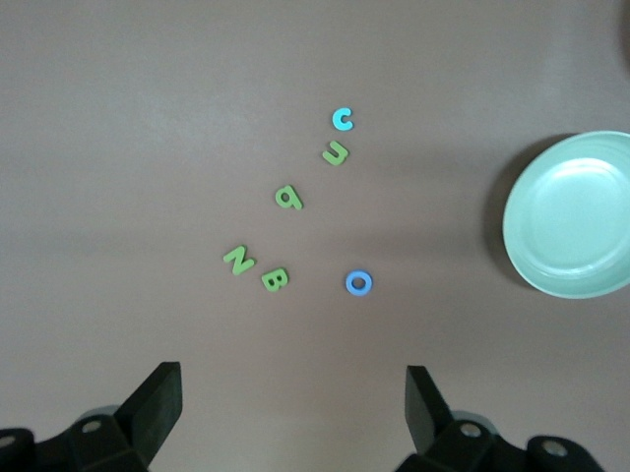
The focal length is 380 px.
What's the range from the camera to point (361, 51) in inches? 17 in
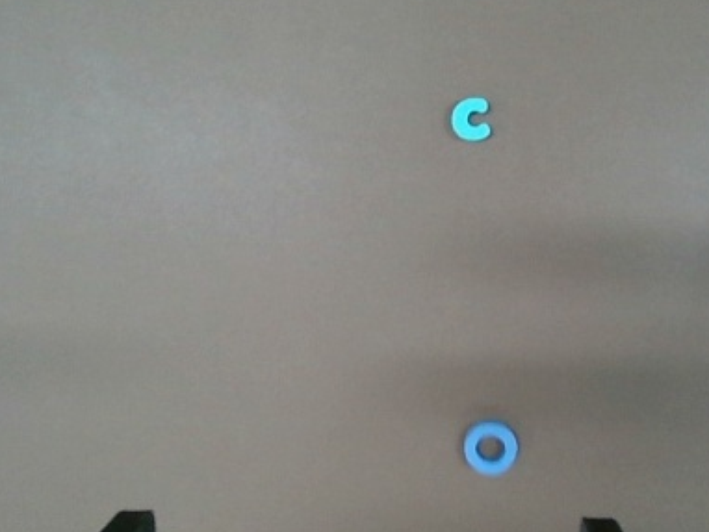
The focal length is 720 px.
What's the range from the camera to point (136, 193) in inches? 18 in
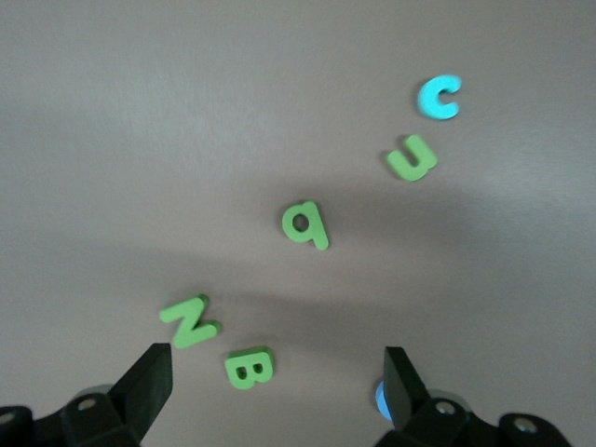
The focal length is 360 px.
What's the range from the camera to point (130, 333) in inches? 10 in
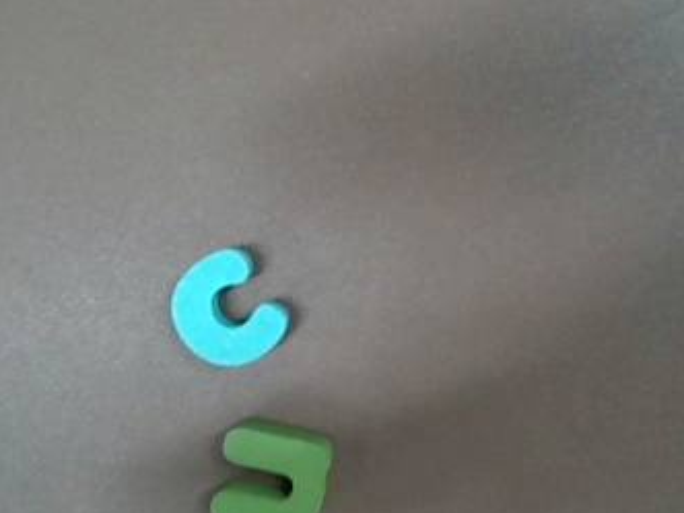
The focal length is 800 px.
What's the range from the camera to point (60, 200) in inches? 7 in
